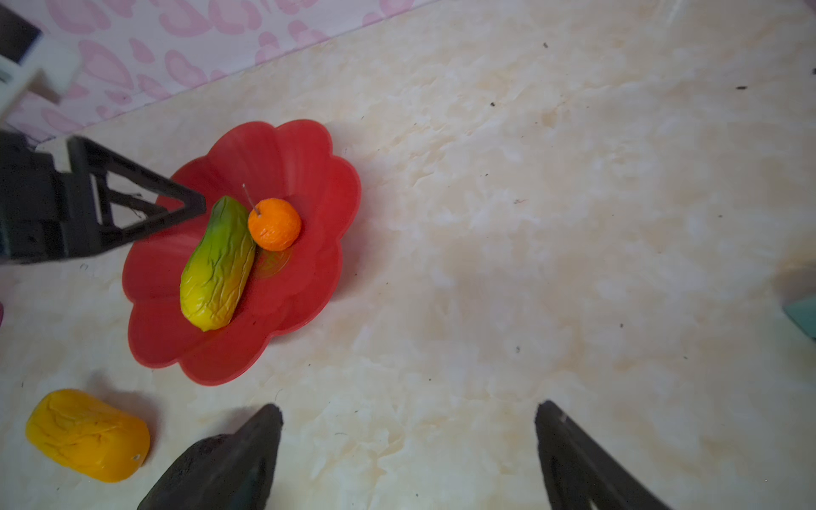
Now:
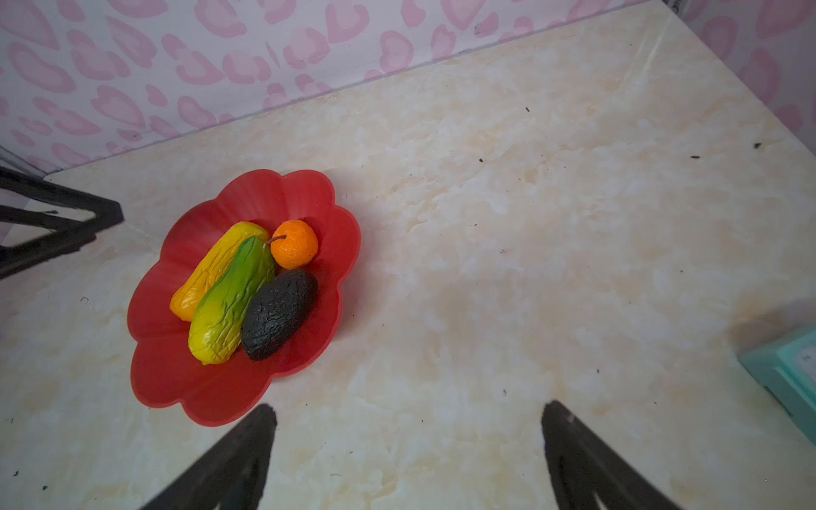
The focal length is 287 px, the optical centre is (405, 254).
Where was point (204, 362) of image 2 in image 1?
[203, 329]
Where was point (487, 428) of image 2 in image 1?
[499, 386]
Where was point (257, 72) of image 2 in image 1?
[246, 19]
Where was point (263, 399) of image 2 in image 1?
[261, 359]
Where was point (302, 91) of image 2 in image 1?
[296, 41]
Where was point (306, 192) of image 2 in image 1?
[302, 145]
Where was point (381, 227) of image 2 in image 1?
[384, 181]
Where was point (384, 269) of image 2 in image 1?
[388, 225]
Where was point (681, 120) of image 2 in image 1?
[726, 47]
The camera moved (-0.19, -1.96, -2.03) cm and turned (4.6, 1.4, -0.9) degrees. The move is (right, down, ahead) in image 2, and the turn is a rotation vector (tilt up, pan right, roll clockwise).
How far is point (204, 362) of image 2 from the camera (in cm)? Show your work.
Match in image 1: (203, 329)
Lens distortion: small
Corrected for the turn = (203, 329) rotated by (-4.6, -1.4, 0.9) degrees = (186, 352)
Shift in x = 186 - 204 = -18 px
Pixels from centre = 186 - 405 = -219 px
Depth = (focal length · move right - pixels from centre · move ahead) / shift = (287 · (-0.19) - (-219) · (-2.03)) / (-18) = (-54.53 - 444.57) / (-18) = -499.1 / (-18) = 27.7 cm
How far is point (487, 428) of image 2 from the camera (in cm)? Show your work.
Match in image 1: (499, 386)
Lens distortion: small, but non-square pixels can throw off triangulation
Estimated depth ≈ 22.9 cm
